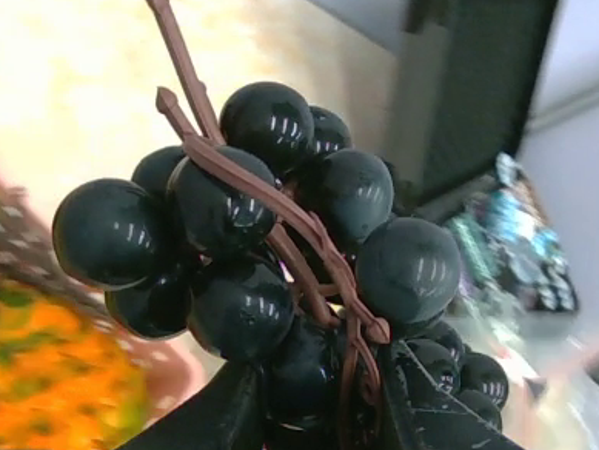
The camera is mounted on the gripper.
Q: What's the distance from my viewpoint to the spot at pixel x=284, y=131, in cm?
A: 11.6 cm
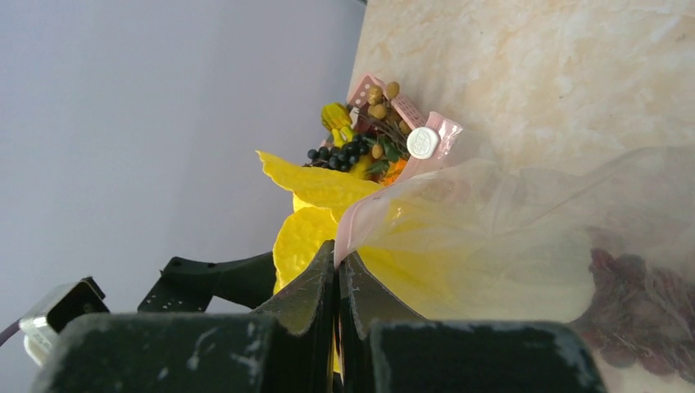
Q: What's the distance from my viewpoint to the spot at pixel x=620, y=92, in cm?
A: 33.8 cm
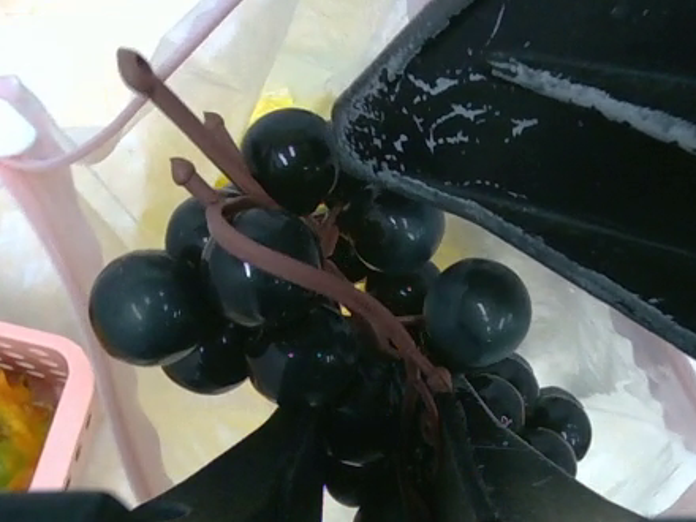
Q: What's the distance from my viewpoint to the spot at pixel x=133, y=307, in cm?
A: 10.3 cm
